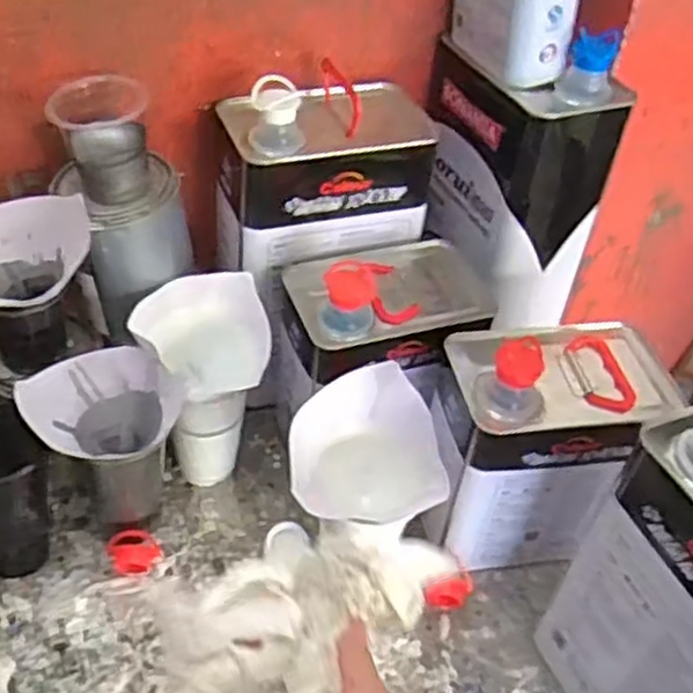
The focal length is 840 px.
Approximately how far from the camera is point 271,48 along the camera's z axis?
0.706 metres

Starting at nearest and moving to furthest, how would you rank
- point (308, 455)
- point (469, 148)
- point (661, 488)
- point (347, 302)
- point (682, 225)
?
point (661, 488), point (308, 455), point (347, 302), point (469, 148), point (682, 225)

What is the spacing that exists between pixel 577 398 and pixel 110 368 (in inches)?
14.61

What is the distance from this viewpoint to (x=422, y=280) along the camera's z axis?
744 mm

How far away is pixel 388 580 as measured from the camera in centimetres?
49.6

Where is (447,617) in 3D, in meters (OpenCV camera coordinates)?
(0.082, 0.223, 0.713)

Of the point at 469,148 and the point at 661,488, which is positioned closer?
the point at 661,488

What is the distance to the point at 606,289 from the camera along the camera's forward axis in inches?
37.45

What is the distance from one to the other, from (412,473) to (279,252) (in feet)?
0.727

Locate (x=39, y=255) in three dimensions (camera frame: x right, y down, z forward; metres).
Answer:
(-0.250, -0.075, 0.670)

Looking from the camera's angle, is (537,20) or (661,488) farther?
(537,20)

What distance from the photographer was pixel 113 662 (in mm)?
655

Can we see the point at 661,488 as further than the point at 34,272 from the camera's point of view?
No

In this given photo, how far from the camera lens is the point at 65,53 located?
64.4cm

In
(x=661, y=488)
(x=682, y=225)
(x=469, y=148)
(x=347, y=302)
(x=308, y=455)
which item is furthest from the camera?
(x=682, y=225)

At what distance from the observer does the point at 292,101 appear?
2.188 ft

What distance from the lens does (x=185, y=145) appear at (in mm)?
735

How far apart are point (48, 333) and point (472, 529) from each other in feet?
1.259

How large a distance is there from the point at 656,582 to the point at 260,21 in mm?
511

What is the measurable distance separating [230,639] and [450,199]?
1.617ft

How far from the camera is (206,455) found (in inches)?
29.06

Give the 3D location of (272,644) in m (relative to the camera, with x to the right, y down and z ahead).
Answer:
(-0.041, 0.162, 0.461)

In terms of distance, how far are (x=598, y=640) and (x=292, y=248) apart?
389 mm
